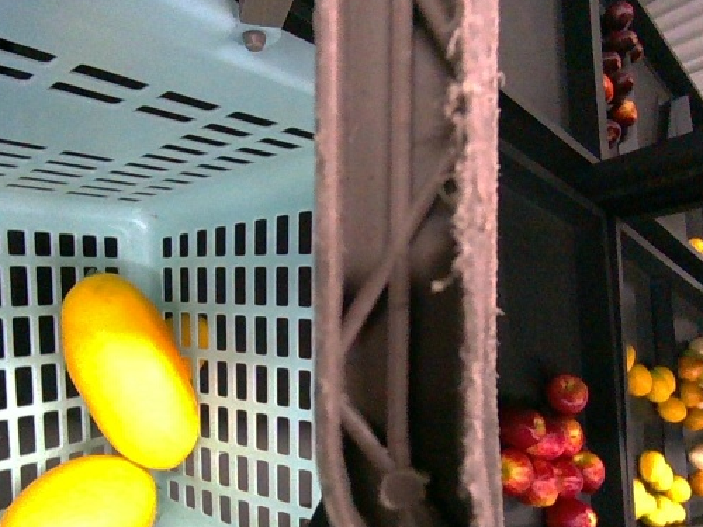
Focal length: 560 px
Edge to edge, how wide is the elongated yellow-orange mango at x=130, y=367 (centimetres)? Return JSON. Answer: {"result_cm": 5.5}
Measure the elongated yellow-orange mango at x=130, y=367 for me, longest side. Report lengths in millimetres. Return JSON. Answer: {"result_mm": 110}
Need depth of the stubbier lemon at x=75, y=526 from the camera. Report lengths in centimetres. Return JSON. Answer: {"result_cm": 27.3}
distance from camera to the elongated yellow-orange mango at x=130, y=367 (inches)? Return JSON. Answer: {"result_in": 11.3}
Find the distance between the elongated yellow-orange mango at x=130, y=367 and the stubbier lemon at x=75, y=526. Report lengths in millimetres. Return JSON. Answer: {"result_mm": 81}
